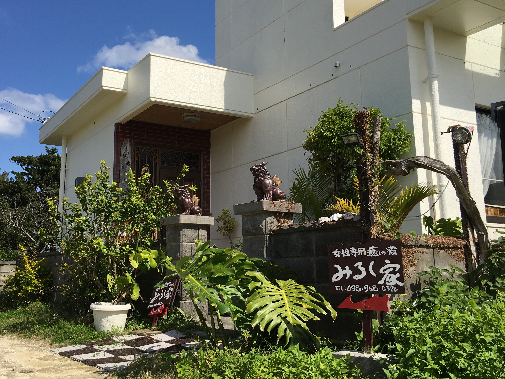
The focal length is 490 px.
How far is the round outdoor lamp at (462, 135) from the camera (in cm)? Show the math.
Edges: (451, 134), (472, 134)
Real size ≈ 20.7 cm
Size in pixels = 472 - 451 = 21 px
Distance = focal length · real size / size in pixels = 490 · 20.7 / 21 = 483.0 cm
